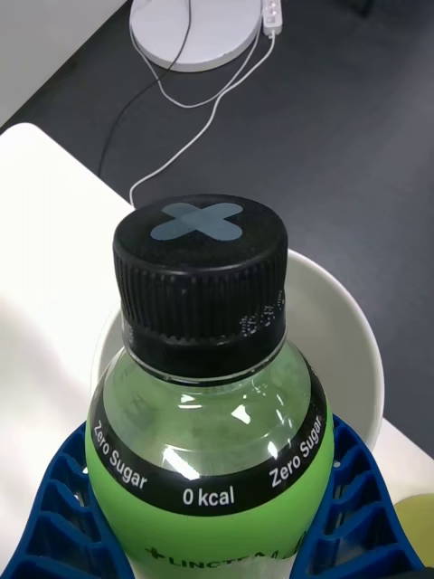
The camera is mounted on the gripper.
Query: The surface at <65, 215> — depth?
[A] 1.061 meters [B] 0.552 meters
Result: [B]
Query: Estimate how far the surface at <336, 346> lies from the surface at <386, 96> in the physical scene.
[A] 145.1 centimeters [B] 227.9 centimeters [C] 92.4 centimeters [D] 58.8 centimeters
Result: [A]
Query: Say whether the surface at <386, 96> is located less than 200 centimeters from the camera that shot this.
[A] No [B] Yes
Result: [B]
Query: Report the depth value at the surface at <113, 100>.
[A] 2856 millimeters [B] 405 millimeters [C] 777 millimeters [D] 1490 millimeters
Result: [D]
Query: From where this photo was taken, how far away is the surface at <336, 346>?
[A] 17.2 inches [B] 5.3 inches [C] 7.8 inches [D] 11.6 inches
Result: [D]
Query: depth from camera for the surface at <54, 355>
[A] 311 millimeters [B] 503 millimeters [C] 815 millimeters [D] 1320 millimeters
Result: [B]
